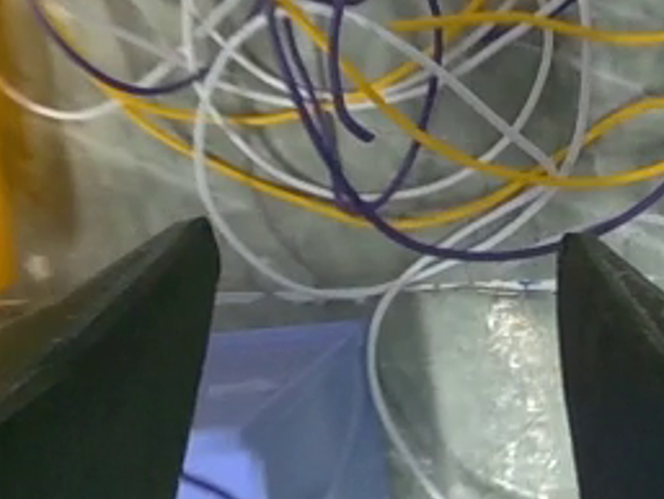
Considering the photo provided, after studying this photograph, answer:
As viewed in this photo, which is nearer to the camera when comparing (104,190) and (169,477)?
(169,477)

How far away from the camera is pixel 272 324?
24.9 centimetres

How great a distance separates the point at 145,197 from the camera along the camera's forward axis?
254mm

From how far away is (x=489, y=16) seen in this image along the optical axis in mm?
215

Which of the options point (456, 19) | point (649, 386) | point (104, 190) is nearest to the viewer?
point (649, 386)

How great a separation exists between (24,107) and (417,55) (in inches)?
4.06

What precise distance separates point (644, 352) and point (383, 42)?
14.5 centimetres

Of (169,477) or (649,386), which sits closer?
(649,386)

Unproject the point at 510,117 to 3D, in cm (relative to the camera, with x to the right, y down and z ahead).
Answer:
(4.0, -2.9, 22.2)

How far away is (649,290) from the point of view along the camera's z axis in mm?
116

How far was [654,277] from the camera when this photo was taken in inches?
8.63

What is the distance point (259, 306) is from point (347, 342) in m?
0.032

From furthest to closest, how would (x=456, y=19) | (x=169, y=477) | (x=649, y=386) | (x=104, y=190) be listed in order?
(x=104, y=190) → (x=456, y=19) → (x=169, y=477) → (x=649, y=386)

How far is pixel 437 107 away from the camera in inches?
8.92

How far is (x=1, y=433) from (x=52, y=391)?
0.010m

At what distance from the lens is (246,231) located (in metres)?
0.247

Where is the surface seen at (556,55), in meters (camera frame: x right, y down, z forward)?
(0.049, -0.043, 0.216)

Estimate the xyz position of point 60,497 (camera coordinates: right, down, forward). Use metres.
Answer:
(-0.024, 0.022, 0.095)

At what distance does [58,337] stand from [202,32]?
0.150 metres

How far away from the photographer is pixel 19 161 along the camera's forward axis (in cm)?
26.3

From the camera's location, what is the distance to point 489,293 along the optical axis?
0.231 metres
